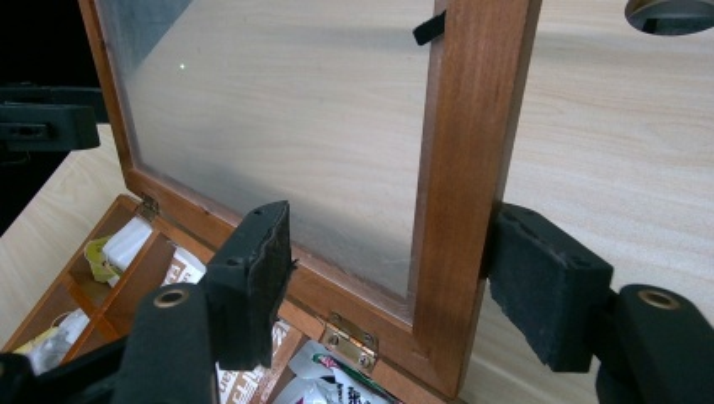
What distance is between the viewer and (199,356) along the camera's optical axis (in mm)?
54

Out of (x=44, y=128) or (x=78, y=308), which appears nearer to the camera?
(x=44, y=128)

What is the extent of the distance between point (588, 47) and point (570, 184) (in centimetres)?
9.3

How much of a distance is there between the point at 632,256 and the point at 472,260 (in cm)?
12.4

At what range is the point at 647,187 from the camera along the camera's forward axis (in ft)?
0.56

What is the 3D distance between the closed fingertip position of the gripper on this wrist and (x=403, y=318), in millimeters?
45

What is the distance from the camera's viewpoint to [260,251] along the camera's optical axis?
78mm

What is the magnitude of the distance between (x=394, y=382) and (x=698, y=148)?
174 mm

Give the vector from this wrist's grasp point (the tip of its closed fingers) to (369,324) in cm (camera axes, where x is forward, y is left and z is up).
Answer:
(2.8, 0.4, -4.1)

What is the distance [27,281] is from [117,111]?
9.50 inches

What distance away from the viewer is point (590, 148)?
188 millimetres

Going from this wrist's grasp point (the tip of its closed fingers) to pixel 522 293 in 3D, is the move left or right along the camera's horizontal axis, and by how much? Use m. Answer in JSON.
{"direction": "right", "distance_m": 0.026}

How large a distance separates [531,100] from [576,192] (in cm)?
6.5

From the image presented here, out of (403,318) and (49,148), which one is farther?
(49,148)

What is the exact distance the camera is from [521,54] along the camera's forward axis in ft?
0.21

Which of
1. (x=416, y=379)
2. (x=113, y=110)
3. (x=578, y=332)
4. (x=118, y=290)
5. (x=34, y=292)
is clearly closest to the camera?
(x=578, y=332)

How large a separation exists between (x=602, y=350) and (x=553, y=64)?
0.675 feet

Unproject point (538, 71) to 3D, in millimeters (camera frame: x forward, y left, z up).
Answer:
(222, -111, 80)

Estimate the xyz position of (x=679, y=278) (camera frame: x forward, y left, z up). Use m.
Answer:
(0.149, -0.133, -0.032)

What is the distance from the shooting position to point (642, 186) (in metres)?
0.17

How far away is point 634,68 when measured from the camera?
198 mm

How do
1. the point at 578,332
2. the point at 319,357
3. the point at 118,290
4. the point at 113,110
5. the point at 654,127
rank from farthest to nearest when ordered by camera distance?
the point at 113,110, the point at 118,290, the point at 654,127, the point at 319,357, the point at 578,332

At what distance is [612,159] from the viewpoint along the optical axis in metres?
0.18

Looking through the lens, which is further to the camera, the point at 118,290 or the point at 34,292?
the point at 34,292

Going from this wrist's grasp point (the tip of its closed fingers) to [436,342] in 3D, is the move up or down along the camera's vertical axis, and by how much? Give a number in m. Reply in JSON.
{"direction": "down", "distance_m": 0.031}

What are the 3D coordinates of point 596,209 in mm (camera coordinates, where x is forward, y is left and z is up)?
(174, -115, -4)

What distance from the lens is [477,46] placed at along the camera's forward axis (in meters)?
0.07
